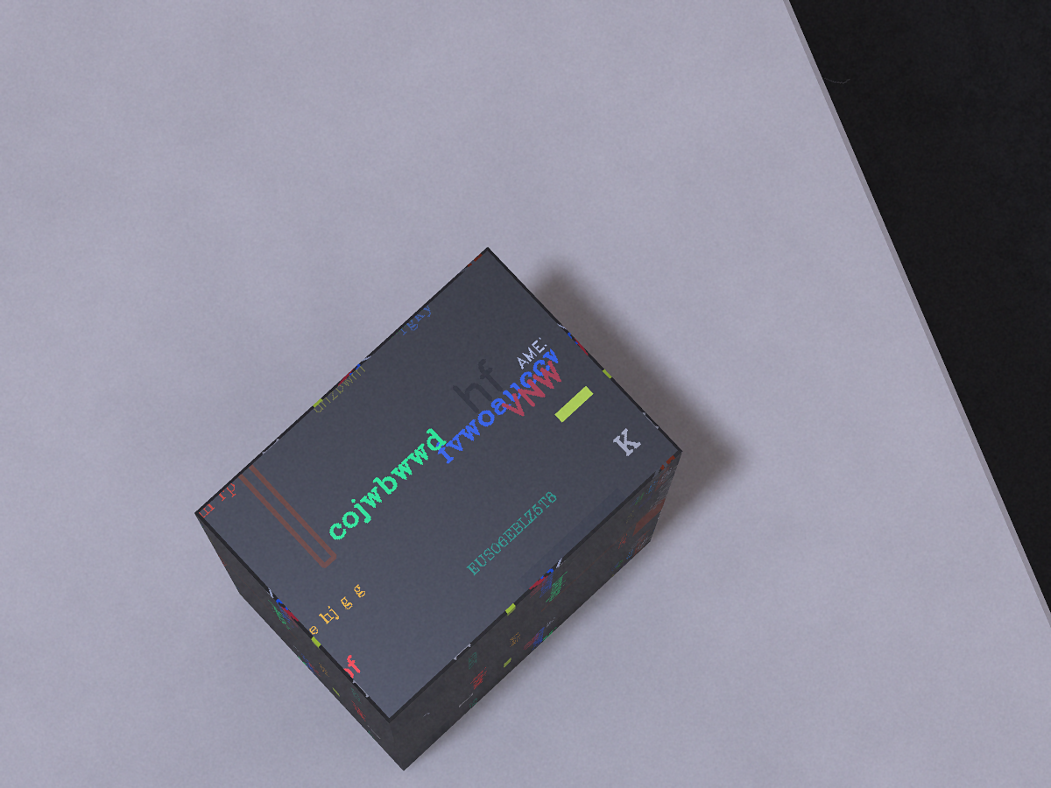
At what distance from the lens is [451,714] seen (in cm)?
90.3

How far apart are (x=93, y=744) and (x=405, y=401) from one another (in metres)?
0.190

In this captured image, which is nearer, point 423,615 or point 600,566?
point 423,615

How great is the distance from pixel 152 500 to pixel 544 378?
0.187m

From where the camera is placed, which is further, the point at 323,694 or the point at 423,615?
the point at 323,694

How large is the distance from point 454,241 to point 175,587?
12.4 cm

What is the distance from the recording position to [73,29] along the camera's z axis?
97.1 centimetres

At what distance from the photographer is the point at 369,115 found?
96.8 centimetres

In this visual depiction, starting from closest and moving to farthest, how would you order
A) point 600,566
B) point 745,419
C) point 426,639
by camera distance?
point 426,639 → point 600,566 → point 745,419

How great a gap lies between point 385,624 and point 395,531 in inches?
0.85

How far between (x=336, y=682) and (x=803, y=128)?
0.738 ft

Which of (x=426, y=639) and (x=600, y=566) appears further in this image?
(x=600, y=566)

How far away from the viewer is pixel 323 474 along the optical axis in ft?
2.601

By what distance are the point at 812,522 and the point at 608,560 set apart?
0.084 meters

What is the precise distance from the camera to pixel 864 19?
1.713 m

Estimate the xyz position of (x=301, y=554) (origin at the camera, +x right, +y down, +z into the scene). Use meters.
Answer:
(-0.051, 0.037, 0.789)

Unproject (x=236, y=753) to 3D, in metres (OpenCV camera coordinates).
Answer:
(-0.079, 0.098, 0.935)

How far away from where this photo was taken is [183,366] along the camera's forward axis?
37.56 inches

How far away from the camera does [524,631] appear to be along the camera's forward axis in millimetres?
866

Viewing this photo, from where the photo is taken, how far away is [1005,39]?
1.712 metres

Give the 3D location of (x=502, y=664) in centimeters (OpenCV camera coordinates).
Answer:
(-0.6, 7.1, 89.8)

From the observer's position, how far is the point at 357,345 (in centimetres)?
95.6

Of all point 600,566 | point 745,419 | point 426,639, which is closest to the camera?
point 426,639
